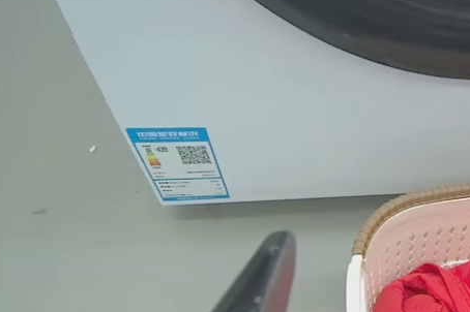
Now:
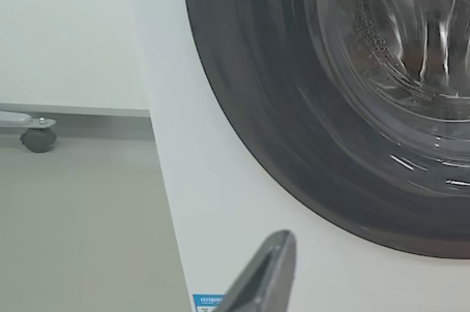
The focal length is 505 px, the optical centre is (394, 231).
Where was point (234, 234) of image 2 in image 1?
[168, 45]
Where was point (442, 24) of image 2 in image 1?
out of view
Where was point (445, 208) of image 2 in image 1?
[468, 4]
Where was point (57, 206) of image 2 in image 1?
out of view
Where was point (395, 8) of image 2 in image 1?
out of view
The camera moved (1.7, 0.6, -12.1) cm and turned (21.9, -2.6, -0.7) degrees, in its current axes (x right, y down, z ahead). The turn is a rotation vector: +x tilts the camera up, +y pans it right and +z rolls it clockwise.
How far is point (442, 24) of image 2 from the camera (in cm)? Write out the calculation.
In image 1: out of view, so can't triangulate
Depth ≈ 46.4 cm
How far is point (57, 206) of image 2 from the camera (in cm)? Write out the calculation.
In image 1: out of view, so can't triangulate
Depth ≈ 94.7 cm
